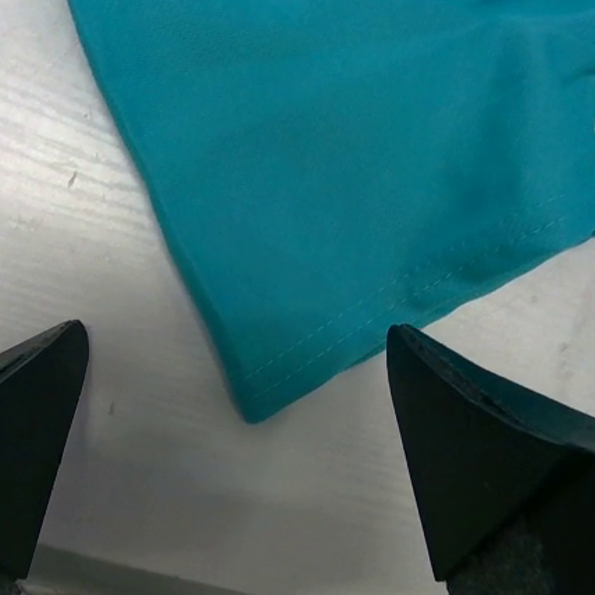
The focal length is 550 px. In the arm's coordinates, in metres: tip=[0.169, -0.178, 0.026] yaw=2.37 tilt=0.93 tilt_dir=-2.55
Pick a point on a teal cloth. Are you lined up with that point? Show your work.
Teal cloth: at (355, 109)
Where the gripper would land if it went straight down: (227, 327)
Error right in the picture ≈ 0.038 m
Error up in the picture ≈ 0.066 m
Picture right, in the arm's axes = (cos(yaw), sin(yaw)) = (cos(2.37), sin(2.37)) = (-0.717, 0.697)
Picture up, in the arm's axes = (-sin(yaw), cos(yaw)) = (-0.697, -0.717)
Move = error right × picture right + error up × picture up = 0.038 × (-0.717, 0.697) + 0.066 × (-0.697, -0.717) = (-0.073, -0.021) m
Goal = tip + move = (0.169, -0.178) + (-0.073, -0.021) = (0.096, -0.199) m
Length of the move = √((-0.073)² + (-0.021)²) = 0.076 m
Lined up (within 0.02 m)? 0.076 ≥ 0.02, so no
